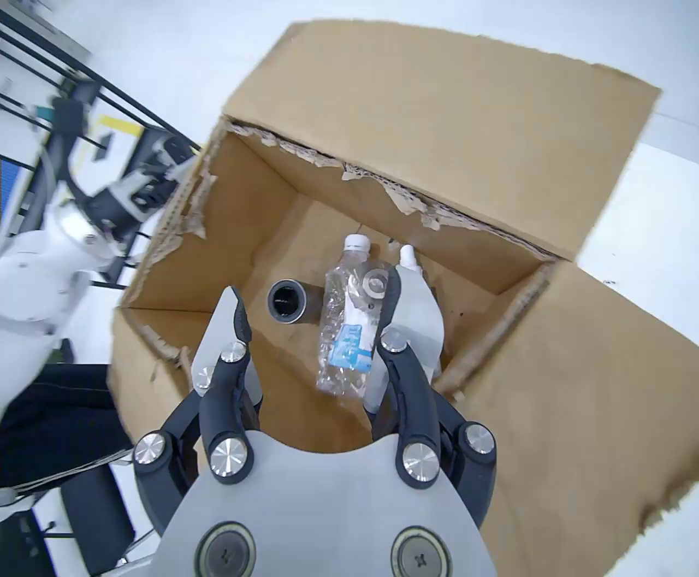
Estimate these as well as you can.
In this image, the depth of the dark tube at [287, 301] is roughly 302mm.
Pixel [469, 62] is at a depth of 162mm.
Measured from the camera, pixel [473, 231] is 160mm away.
Pixel [603, 378] appears at a camera distance of 112mm.
From where the picture was taken, pixel [539, 192] is about 133mm away.
